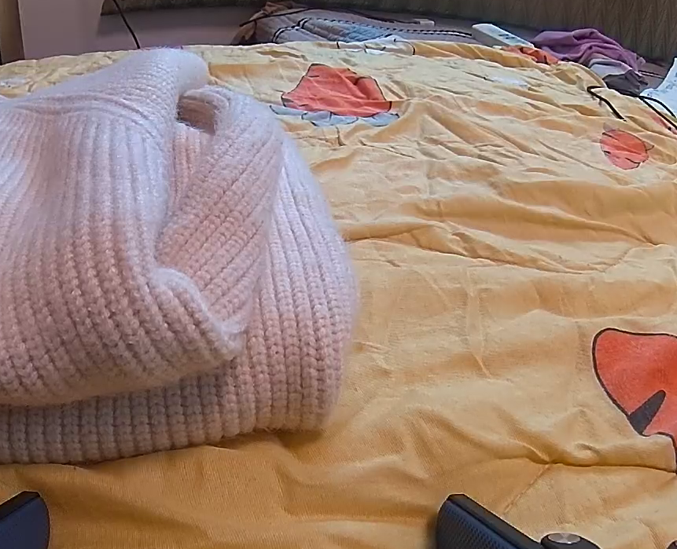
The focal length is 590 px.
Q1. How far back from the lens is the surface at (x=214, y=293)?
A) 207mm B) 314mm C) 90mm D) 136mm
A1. D)

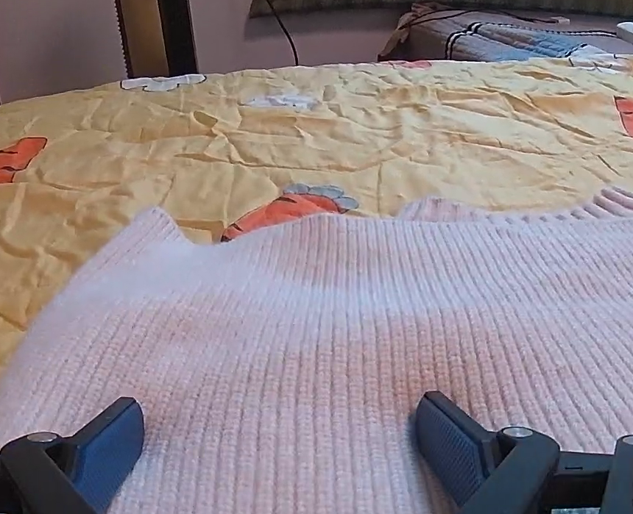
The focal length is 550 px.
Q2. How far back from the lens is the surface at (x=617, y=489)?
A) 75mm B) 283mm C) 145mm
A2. A)

